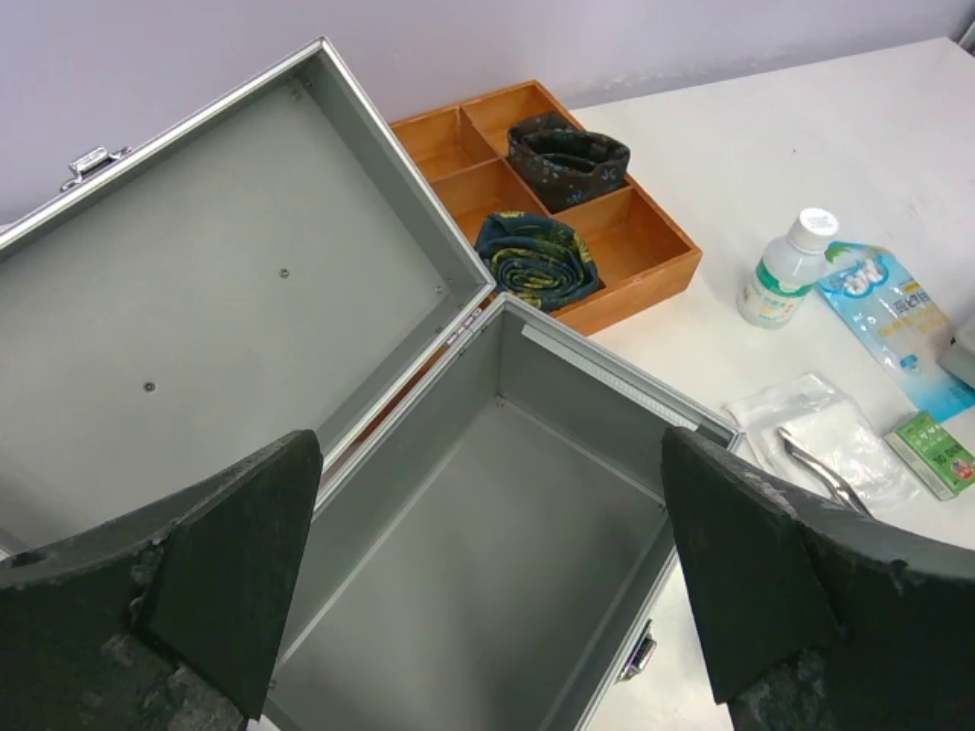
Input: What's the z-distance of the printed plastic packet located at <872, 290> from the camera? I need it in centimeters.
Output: 49.6 centimeters
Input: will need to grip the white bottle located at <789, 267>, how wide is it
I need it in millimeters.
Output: 42 millimeters
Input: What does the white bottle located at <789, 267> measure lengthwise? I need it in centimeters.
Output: 10.2 centimeters
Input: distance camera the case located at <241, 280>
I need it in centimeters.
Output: 29.6 centimeters
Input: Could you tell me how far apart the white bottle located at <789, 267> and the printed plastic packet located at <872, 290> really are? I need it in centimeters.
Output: 11.3 centimeters
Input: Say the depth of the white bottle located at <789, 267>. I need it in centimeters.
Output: 44.0 centimeters
